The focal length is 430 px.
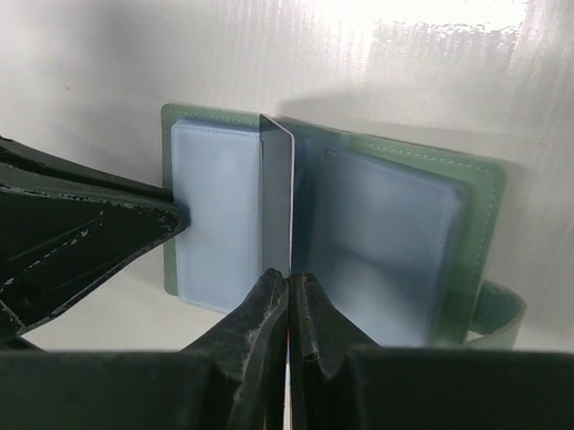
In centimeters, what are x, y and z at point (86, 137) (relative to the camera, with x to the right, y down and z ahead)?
(-11.4, -4.4, 24.7)

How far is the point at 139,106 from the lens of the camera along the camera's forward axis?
22.2 cm

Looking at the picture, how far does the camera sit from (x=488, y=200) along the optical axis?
0.507 feet

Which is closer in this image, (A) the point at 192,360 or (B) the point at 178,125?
(A) the point at 192,360

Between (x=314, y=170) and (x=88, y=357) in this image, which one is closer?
(x=88, y=357)

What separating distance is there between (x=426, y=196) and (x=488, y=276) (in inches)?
1.56

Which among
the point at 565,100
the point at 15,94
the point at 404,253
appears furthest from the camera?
the point at 15,94

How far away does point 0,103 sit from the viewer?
274 mm

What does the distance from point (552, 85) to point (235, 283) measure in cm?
15.7

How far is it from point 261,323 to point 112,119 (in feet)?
0.595

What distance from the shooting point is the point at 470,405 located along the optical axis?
0.030m

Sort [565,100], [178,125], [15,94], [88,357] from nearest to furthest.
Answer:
[88,357]
[565,100]
[178,125]
[15,94]

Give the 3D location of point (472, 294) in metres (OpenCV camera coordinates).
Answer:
(0.072, 0.031, 0.164)

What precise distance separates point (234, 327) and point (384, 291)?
10.2 cm

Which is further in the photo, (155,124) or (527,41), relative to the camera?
(155,124)

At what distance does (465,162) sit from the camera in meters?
0.156

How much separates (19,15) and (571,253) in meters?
0.296

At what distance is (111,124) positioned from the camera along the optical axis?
0.771 feet

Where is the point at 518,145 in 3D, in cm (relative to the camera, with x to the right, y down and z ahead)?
(8.0, -2.4, 14.7)

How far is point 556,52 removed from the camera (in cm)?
13.5

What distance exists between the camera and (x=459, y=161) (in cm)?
15.7

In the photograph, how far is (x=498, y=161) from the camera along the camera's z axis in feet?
0.497
